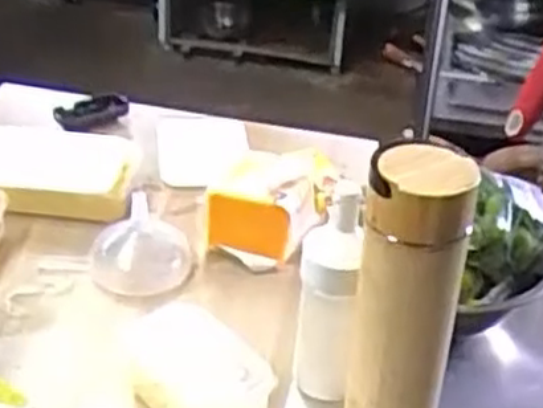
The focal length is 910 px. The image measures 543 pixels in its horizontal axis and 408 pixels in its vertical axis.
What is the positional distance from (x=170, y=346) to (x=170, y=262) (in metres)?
0.179

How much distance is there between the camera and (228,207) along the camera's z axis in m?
1.066

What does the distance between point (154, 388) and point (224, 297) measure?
0.246 meters

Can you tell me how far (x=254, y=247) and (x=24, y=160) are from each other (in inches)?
18.01

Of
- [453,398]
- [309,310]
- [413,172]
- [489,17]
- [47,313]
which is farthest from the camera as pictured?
[489,17]

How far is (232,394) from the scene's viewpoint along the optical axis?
869 millimetres

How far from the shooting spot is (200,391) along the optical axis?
873 mm

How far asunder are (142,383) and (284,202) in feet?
0.950

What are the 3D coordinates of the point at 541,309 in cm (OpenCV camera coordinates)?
(26.6, 10.4, 88.4)

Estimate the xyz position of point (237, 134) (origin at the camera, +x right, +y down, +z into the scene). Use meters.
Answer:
(-0.053, -0.109, 1.445)

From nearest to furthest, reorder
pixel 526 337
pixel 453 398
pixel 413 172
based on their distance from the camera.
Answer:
pixel 413 172 < pixel 453 398 < pixel 526 337

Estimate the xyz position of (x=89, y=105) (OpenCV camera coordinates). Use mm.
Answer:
(-273, -148, 1398)

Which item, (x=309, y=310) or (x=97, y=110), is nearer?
(x=309, y=310)

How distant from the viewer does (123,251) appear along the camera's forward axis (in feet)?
3.545

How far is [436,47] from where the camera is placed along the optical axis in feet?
6.192

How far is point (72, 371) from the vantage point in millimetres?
963

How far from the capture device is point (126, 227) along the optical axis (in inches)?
43.11

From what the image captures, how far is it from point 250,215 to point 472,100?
3.257 ft

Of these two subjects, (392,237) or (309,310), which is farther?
(309,310)

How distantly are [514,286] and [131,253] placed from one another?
50.6 cm

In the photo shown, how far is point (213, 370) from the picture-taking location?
2.899ft

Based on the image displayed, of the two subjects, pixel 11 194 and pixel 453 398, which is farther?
pixel 11 194
